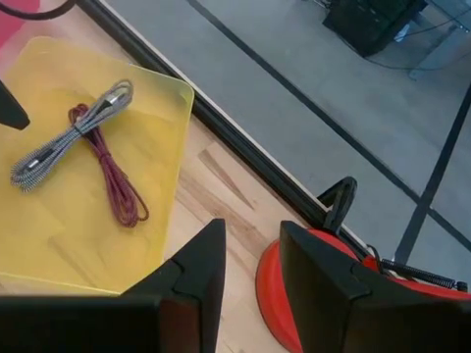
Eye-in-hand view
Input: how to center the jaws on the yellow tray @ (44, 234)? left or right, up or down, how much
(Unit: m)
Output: 0.187 metres to the left, 0.106 metres down
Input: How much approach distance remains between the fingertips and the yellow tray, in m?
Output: approximately 0.179 metres
